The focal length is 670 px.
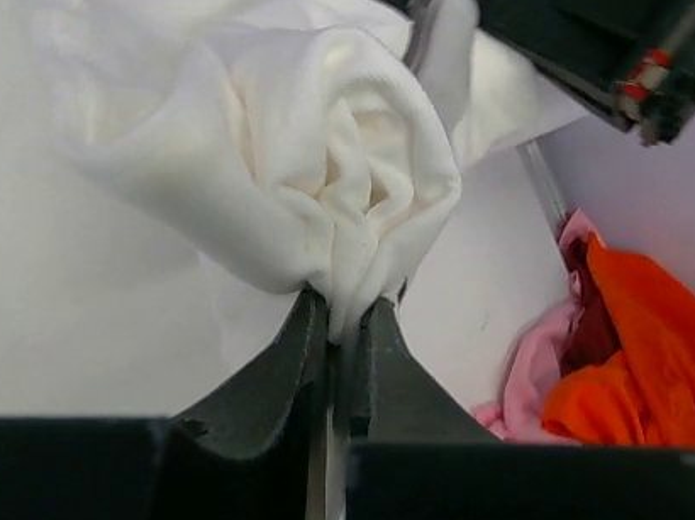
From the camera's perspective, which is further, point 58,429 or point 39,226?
point 39,226

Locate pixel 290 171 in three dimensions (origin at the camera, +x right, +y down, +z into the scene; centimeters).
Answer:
(-1.3, -2.0, 14.9)

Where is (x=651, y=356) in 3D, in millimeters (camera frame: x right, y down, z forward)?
(240, 76, 513)

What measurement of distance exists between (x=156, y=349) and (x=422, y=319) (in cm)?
18.8

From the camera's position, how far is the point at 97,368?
331 millimetres

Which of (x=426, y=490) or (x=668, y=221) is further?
(x=668, y=221)

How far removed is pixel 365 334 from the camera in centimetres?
11.7

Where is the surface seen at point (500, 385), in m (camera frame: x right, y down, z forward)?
(0.115, 0.093, 0.494)

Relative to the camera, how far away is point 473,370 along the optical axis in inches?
18.94

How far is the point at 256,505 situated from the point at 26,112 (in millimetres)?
337

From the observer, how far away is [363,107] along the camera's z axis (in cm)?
15.6

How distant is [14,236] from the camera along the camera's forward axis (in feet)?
1.053

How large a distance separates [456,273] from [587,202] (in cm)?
21.9

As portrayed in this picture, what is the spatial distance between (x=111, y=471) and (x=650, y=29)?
10.46 inches

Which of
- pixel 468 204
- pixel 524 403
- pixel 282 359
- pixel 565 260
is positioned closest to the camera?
pixel 282 359

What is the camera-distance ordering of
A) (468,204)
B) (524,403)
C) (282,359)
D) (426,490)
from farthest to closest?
(468,204) > (524,403) > (282,359) > (426,490)

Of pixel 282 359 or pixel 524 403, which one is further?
pixel 524 403

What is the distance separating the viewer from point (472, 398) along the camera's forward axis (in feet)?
1.555

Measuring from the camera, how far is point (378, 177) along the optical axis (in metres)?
0.153

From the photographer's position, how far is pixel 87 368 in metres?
0.328

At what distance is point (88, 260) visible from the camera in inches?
13.35

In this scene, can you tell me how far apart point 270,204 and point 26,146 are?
0.769 feet

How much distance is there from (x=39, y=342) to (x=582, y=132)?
496 mm
